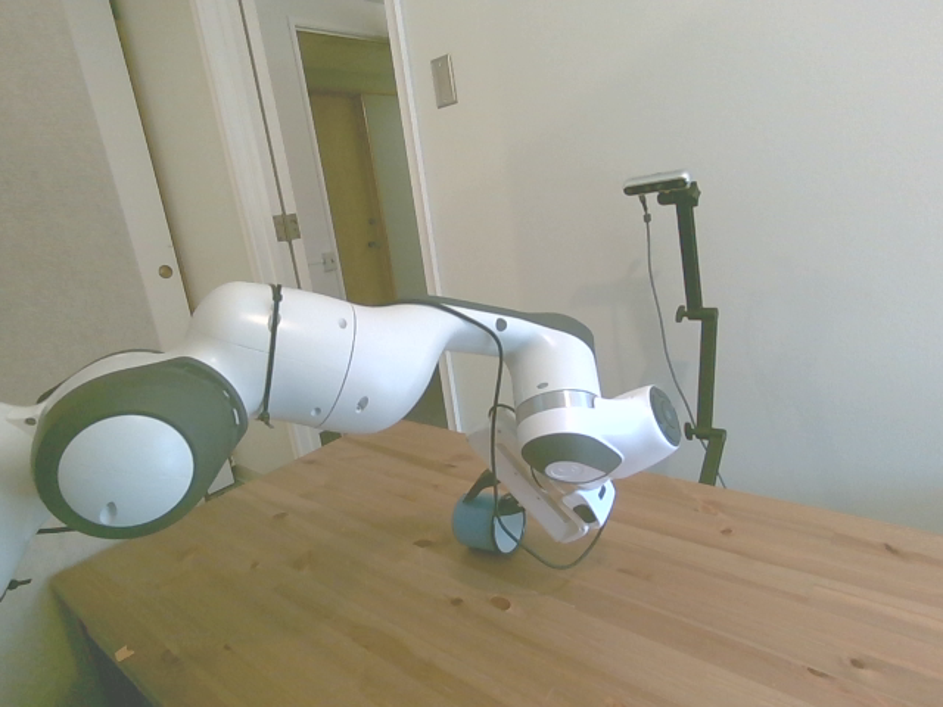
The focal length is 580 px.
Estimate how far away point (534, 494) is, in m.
0.742
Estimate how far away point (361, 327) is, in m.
0.442
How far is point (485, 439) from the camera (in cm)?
73.6
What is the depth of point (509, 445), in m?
0.725
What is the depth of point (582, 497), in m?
0.678
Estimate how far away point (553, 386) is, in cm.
58.4
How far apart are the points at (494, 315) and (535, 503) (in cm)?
29.1
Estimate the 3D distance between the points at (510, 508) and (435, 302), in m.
0.371
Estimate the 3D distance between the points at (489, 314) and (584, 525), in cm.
30.9
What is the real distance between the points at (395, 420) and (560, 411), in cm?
17.9
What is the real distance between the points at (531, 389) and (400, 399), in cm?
18.1
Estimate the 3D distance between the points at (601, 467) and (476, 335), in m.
0.182
